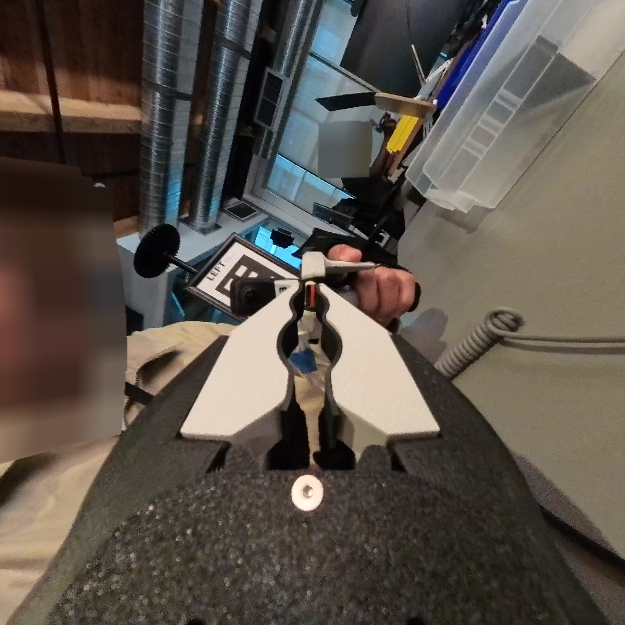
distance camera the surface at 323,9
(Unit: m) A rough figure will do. approx. 3.9 meters
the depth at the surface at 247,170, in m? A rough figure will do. approx. 4.8 meters
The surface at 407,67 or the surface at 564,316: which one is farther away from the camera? the surface at 407,67
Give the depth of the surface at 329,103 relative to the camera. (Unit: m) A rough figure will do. approx. 1.1 meters
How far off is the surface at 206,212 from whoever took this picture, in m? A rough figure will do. approx. 3.7 meters
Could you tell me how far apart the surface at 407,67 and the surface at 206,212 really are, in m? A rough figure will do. approx. 3.0 meters
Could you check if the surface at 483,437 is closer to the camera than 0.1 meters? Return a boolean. true
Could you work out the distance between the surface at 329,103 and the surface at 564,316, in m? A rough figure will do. approx. 1.3 meters
